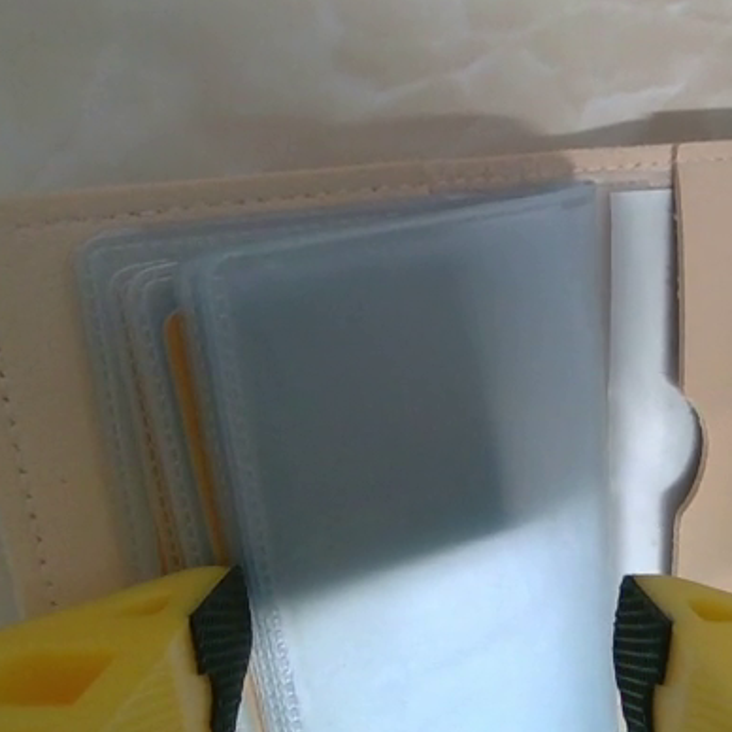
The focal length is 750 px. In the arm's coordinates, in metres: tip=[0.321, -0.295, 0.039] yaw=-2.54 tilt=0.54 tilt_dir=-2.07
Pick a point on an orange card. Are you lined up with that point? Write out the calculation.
Orange card: at (191, 414)
Going straight down, the gripper lands at: (396, 568)
Error right in the picture ~ -0.025 m
Error up in the picture ~ 0.024 m
Picture right, in the arm's axes = (cos(yaw), sin(yaw)) = (cos(-2.54), sin(-2.54)) = (-0.824, -0.566)
Picture up, in the arm's axes = (-sin(yaw), cos(yaw)) = (0.566, -0.824)
Move = error right * picture right + error up * picture up = -0.025 * (-0.824, -0.566) + 0.024 * (0.566, -0.824) = (0.034, -0.006) m
Target = tip + move = (0.321, -0.295) + (0.034, -0.006) = (0.355, -0.301) m
Length of the move = sqrt(0.034**2 + (-0.006)**2) = 0.035 m
Lined up (within 0.02 m)? 0.035 >= 0.02, so no
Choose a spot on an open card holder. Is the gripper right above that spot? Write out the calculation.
Open card holder: at (402, 444)
Going straight down, the gripper lands at: (396, 568)
Error right in the picture ~ 0.001 m
Error up in the picture ~ 0.017 m
Picture right, in the arm's axes = (cos(yaw), sin(yaw)) = (cos(-2.54), sin(-2.54)) = (-0.824, -0.566)
Picture up, in the arm's axes = (-sin(yaw), cos(yaw)) = (0.566, -0.824)
Move = error right * picture right + error up * picture up = 0.001 * (-0.824, -0.566) + 0.017 * (0.566, -0.824) = (0.009, -0.015) m
Target = tip + move = (0.321, -0.295) + (0.009, -0.015) = (0.330, -0.310) m
Length of the move = sqrt(0.009**2 + (-0.015)**2) = 0.017 m
Lined up (within 0.02 m)? 0.017 < 0.02, so yes
